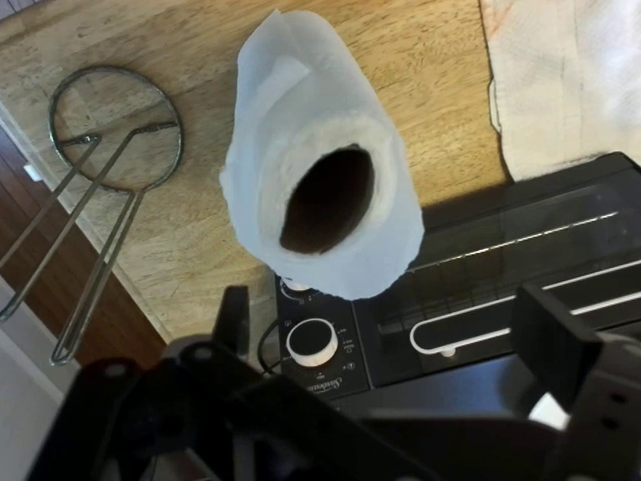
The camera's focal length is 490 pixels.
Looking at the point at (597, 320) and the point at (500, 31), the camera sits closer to the point at (597, 320).
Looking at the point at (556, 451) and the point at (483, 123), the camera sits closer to the point at (556, 451).
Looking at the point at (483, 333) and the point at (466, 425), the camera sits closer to the point at (466, 425).
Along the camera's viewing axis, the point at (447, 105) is 471mm out.
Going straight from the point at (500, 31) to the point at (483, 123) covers 83mm.
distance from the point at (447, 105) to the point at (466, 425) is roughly 420mm
